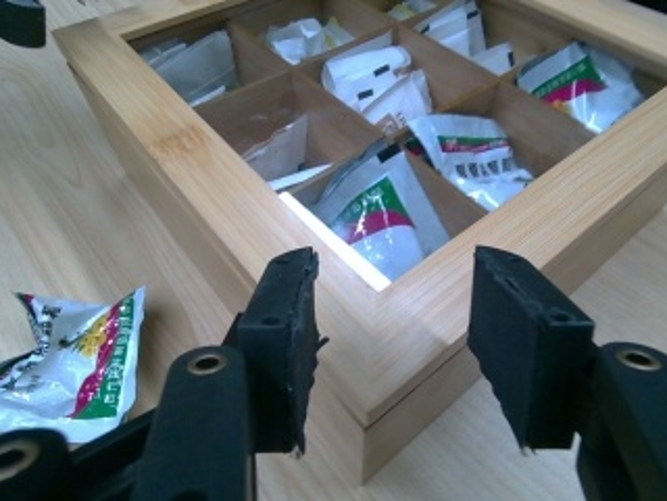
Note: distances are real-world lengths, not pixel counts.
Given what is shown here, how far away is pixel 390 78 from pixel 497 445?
17.9 cm

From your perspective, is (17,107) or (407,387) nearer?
(407,387)

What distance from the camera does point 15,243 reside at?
0.256m

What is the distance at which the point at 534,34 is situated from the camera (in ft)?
0.822

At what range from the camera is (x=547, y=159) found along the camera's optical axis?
7.96 inches

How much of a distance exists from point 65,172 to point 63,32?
0.097 meters

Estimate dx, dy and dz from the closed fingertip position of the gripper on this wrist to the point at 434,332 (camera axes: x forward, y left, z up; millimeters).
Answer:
(18, -15, -15)

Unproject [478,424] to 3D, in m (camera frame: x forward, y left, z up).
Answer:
(0.186, -0.061, -0.073)

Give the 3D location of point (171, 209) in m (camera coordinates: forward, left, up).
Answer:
(0.218, 0.076, 0.019)

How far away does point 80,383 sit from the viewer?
19.4 cm

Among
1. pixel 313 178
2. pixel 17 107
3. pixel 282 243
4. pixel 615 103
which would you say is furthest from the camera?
pixel 17 107

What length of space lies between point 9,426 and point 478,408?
7.44 inches

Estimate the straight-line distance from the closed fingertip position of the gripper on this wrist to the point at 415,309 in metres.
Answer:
0.025

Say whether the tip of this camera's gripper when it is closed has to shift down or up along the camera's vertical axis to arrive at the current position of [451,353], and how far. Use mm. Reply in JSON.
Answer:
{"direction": "down", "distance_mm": 21}

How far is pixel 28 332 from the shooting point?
22.2cm

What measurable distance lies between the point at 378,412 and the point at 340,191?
0.280 ft

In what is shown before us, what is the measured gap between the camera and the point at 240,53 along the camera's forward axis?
0.246 meters

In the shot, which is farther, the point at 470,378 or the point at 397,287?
the point at 470,378

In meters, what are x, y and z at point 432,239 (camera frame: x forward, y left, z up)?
(0.179, -0.040, 0.005)

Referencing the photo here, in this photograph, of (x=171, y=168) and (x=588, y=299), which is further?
(x=588, y=299)

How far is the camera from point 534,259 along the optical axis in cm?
14.4

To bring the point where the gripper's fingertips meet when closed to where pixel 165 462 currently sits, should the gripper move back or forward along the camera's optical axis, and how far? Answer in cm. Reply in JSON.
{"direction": "back", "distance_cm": 6.0}

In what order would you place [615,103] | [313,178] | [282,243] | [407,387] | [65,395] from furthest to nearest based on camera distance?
[615,103]
[65,395]
[313,178]
[282,243]
[407,387]

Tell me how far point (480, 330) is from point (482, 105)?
0.477ft

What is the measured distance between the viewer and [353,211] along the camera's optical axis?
0.574ft

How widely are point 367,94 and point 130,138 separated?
0.360 ft

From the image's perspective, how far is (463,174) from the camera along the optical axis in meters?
0.183
